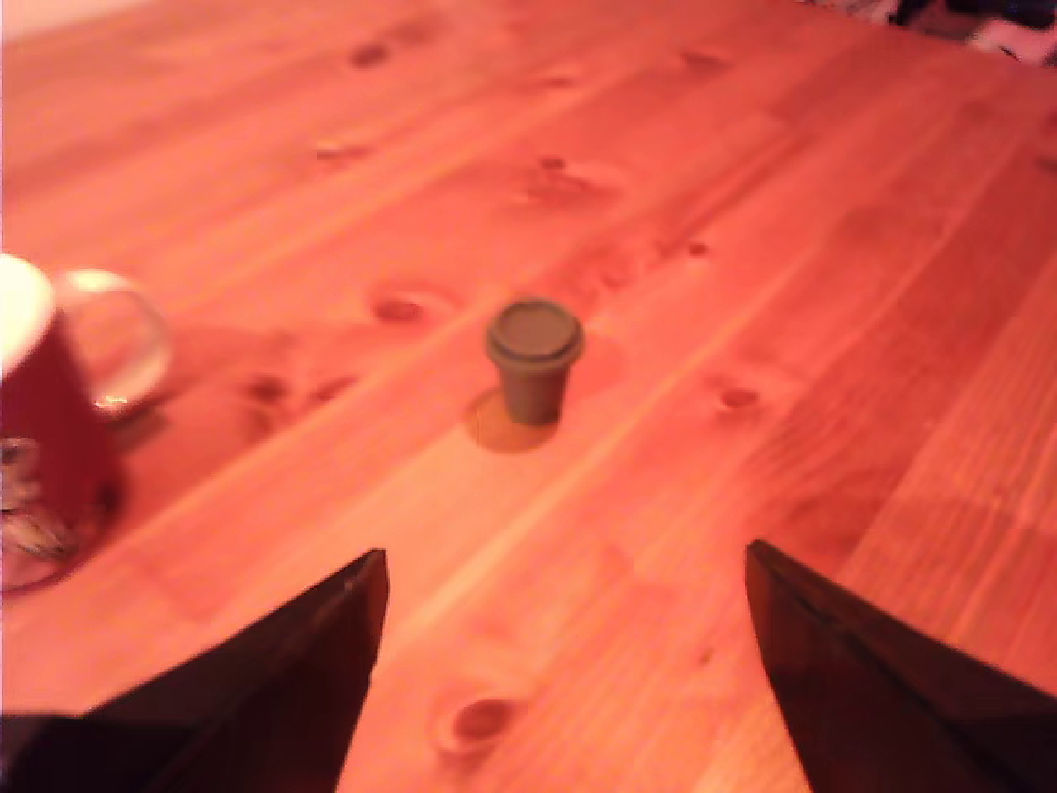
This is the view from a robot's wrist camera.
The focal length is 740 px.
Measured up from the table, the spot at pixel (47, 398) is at six centimetres.
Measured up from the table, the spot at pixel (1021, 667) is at zero centimetres.
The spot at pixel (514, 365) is four centimetres above the table.
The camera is twenty-one centimetres above the table.
